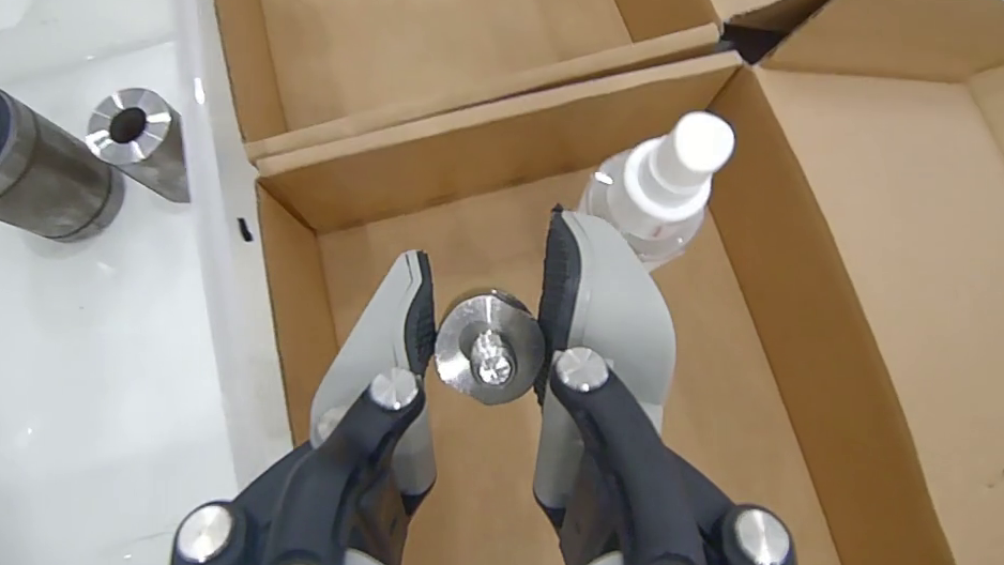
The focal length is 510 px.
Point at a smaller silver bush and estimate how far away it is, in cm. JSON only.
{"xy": [141, 136], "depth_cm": 22.1}
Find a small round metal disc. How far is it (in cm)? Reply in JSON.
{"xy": [487, 351], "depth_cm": 11.2}
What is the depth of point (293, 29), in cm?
29.1
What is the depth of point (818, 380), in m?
0.221
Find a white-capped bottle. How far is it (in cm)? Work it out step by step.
Location: (668, 193)
Endpoints: (630, 148), (706, 210)
Apparent size = √((706 − 630)² + (210 − 148)²) = 98 px
Actual size ≈ 2.8 cm
Distance = focal length × actual size / apparent size = 510 × 2.8 / 98 = 14.6 cm
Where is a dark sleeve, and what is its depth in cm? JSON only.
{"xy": [17, 165], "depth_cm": 20.2}
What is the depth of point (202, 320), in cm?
25.3
